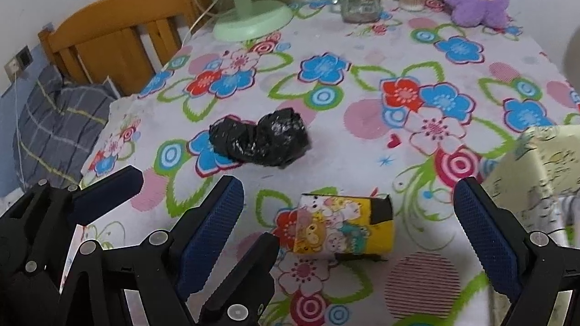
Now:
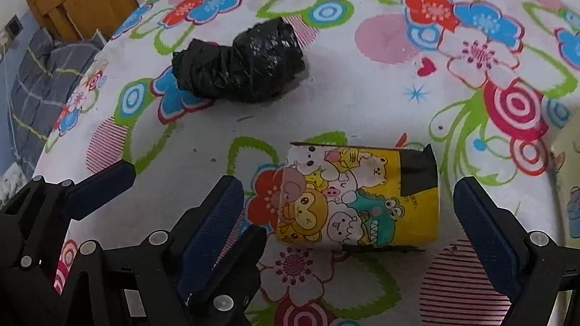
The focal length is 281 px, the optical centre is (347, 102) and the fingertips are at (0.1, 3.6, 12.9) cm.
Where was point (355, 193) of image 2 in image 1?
[342, 223]
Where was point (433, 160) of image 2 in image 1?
[390, 204]
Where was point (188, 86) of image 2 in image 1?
[223, 152]
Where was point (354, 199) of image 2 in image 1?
[341, 226]
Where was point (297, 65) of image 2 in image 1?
[303, 141]
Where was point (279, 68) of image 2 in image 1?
[292, 143]
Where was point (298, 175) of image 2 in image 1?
[307, 213]
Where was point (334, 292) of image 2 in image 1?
[330, 287]
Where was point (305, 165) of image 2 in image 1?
[311, 207]
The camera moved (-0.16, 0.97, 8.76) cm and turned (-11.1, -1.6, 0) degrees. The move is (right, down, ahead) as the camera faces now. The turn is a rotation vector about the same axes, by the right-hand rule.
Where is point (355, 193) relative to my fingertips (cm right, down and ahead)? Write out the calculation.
Match in image 1: (342, 223)
Lens distortion: too large to triangulate
Estimated depth ≈ 12.0 cm
Right of the camera = (x − centre x) × depth ÷ focal length = (355 − 347) × 12.0 ÷ 281 = 0.3 cm
Down from the camera = (y − centre y) × depth ÷ focal length = (193 − 102) × 12.0 ÷ 281 = 3.9 cm
From the fingertips = (right, down, depth) − fingertips = (0.3, 3.9, 12.0) − (0.1, 3.6, 12.9) = (0.2, 0.3, -0.9) cm
If I closed now, would that point be between the fingertips? yes
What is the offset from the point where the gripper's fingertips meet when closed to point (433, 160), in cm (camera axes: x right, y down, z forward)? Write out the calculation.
Match in image 1: (390, 204)
Lens distortion: small
Without the rotation = (390, 204) rotated by (11.1, 1.6, 0) degrees = (396, 146)
Disparity in x = 396 − 433 = -37 px
Pixels from centre = 396 − 347 = 49 px
Depth = (focal length × move right − pixels from centre × move ahead) ÷ disparity = (281 × (-0.16) − 49 × 8.76) ÷ (-37) = (-44.96 − 429.24) ÷ (-37) = -474.2 ÷ (-37) = 12.8 cm
Right of the camera ≈ 4.1 cm
Down from the camera ≈ 2.7 cm
From the fingertips = (right, down, depth) − fingertips = (4.1, 2.7, 12.8) − (0.1, 3.6, 12.9) = (4.0, -0.9, -0.1) cm
If I closed now, would that point be between the fingertips? maybe
